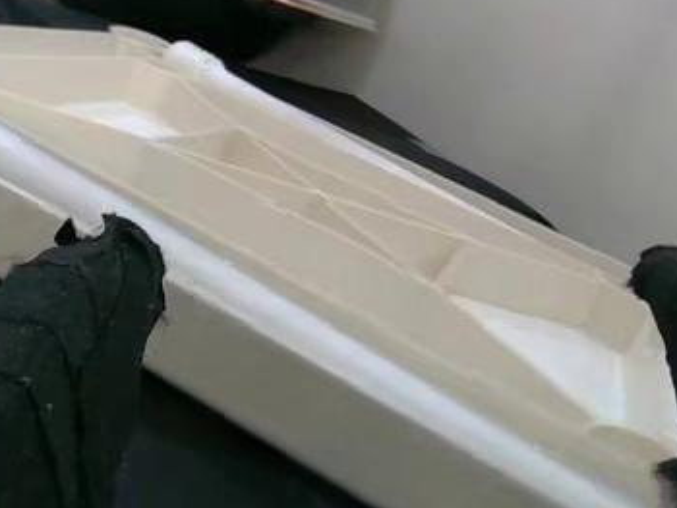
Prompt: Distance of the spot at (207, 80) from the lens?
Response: 19.9in

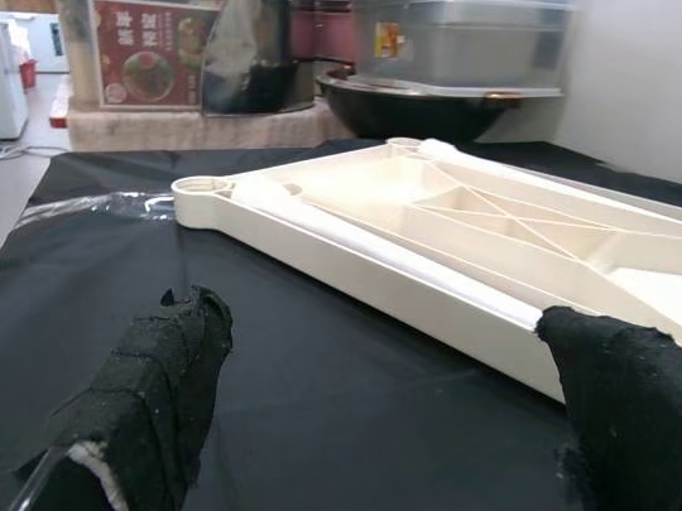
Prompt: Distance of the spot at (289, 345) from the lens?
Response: 12.2in

